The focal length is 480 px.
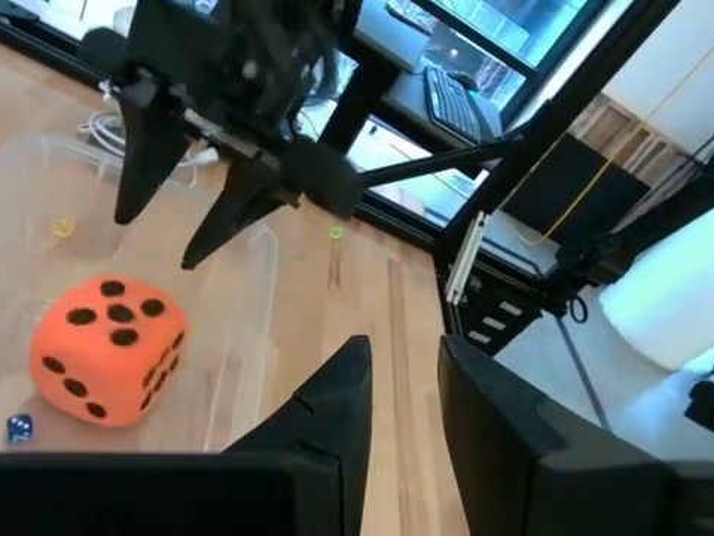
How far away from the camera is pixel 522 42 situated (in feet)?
10.132

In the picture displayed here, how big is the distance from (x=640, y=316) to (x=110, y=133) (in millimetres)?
3547

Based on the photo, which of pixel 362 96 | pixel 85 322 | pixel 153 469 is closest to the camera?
pixel 153 469

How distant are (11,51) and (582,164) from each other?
3.307 meters

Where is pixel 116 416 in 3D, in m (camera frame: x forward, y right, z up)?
(0.332, -0.168, -0.103)

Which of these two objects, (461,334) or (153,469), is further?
(461,334)

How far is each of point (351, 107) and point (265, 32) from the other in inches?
36.82

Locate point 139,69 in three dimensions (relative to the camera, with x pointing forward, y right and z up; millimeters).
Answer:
(263, -119, 109)

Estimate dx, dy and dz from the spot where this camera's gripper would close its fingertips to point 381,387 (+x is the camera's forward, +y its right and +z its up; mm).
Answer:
(431, 18, -114)

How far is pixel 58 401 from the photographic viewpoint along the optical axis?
0.330m

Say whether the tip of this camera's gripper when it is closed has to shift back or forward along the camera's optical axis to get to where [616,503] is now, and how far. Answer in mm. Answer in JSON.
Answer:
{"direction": "back", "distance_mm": 66}

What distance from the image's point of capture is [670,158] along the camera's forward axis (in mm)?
3140

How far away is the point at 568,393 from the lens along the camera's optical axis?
8.345 feet

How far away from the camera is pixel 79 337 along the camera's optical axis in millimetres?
307

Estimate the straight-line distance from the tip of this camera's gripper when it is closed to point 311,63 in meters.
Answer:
0.200

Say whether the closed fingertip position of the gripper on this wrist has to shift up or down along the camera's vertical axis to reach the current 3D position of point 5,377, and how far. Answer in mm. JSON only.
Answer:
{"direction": "down", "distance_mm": 58}

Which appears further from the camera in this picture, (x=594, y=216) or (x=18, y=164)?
(x=594, y=216)

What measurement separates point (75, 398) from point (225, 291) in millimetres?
210

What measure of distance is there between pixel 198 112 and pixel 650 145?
3529 millimetres

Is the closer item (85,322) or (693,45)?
(85,322)

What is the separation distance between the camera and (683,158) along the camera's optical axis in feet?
10.292

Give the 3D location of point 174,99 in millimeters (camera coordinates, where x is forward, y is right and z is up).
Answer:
(272, -103, 95)

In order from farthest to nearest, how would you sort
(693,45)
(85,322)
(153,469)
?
1. (693,45)
2. (85,322)
3. (153,469)

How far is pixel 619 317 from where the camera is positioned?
3402 mm

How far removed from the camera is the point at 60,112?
0.581m

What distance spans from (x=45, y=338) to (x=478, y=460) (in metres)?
0.312

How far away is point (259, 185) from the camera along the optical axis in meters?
0.303
